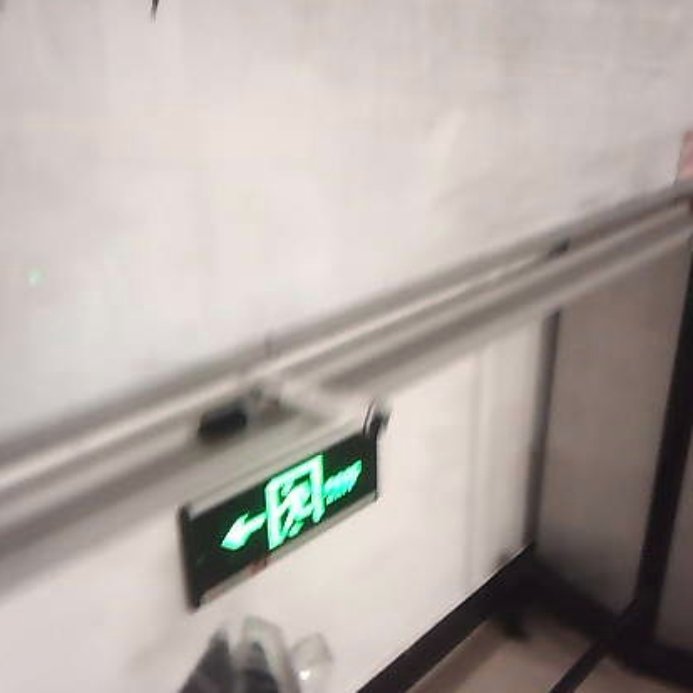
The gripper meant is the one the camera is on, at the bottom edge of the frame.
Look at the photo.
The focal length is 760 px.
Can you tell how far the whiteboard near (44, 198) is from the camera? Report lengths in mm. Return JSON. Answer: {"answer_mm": 397}
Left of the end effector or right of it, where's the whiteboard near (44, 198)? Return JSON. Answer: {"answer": "left"}
